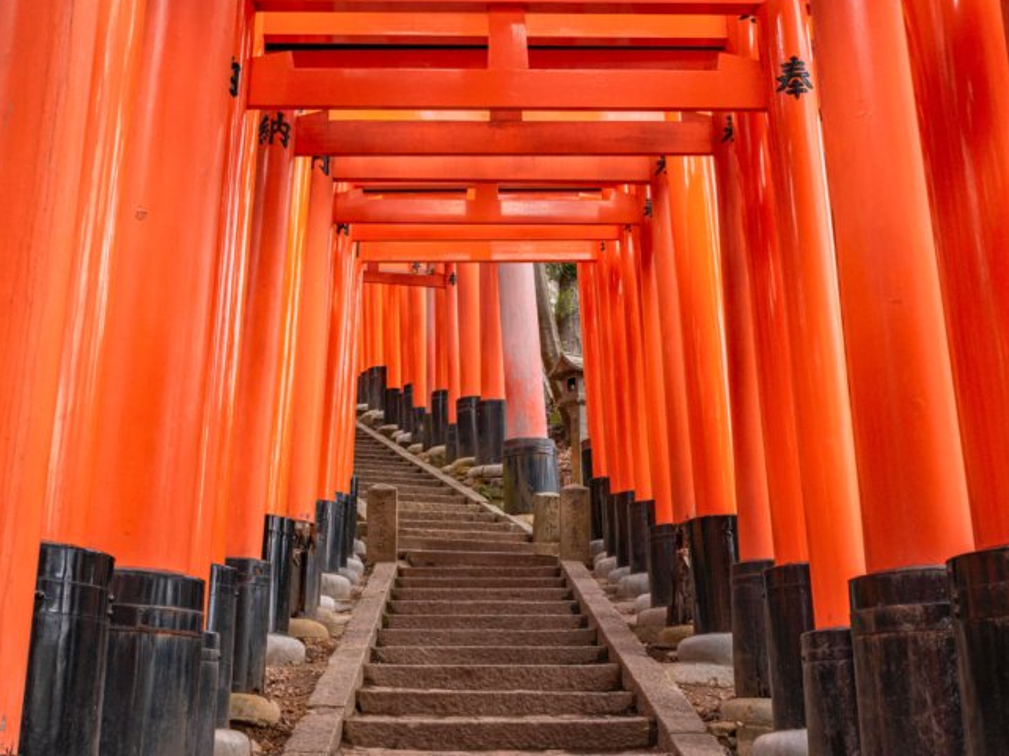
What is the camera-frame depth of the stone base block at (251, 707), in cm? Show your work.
Edge pixels: (228, 707), (281, 712)
Actual size across the view ≈ 34.9 cm
Size in the image = √((281 - 228)² + (712 - 707)²) = 53 px
Focal length ≈ 1230 px
Distance from the camera = focal length · actual size / size in the image = 1230 · 34.9 / 53 = 809.9 cm
